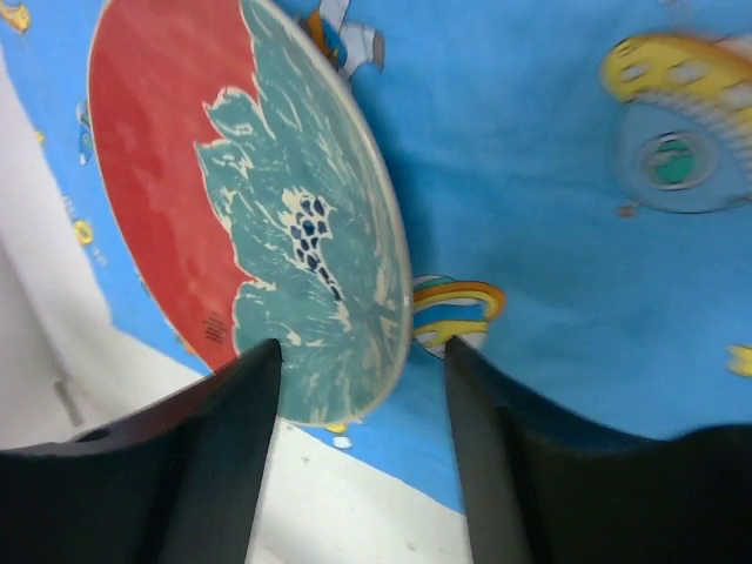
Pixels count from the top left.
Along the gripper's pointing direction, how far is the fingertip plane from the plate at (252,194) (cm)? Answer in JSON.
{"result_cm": 9.2}
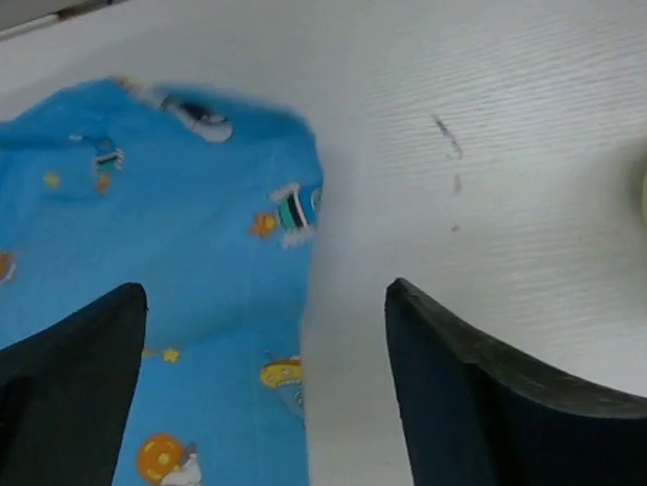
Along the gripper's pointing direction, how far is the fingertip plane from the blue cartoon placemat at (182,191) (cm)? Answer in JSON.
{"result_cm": 15.3}
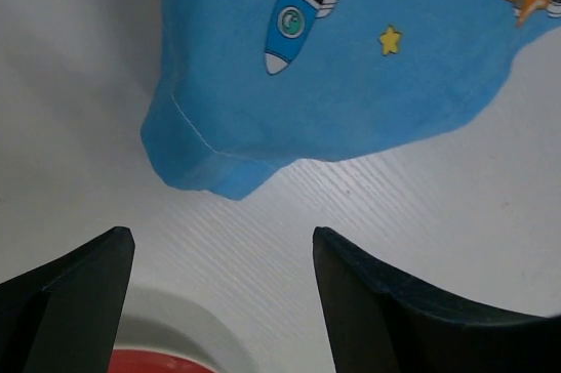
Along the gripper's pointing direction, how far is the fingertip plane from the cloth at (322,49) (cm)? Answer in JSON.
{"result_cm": 6.2}
